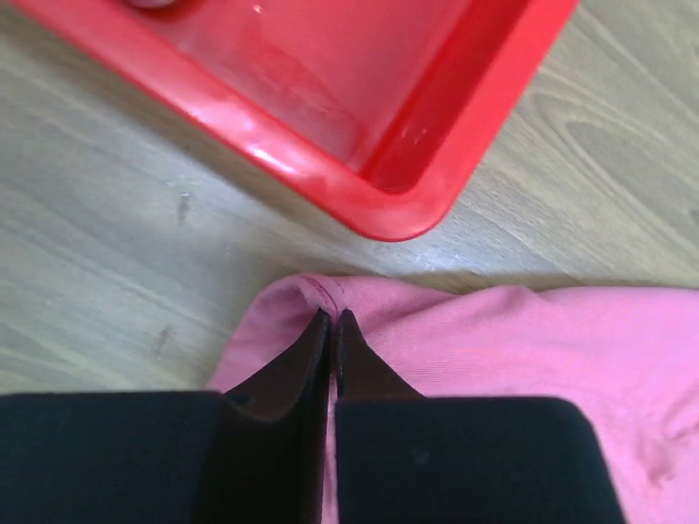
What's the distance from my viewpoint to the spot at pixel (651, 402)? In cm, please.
Its depth is about 24.6 centimeters.
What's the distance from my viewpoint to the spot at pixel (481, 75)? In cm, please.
Its depth is about 12.6 centimeters.
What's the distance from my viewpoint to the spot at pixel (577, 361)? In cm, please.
Its depth is about 23.0 centimeters.
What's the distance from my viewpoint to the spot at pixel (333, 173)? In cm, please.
Its depth is about 11.8 centimeters.
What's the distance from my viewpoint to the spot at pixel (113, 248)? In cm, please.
Its depth is about 18.0 centimeters.
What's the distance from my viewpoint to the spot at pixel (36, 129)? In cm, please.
Its depth is about 17.0 centimeters.
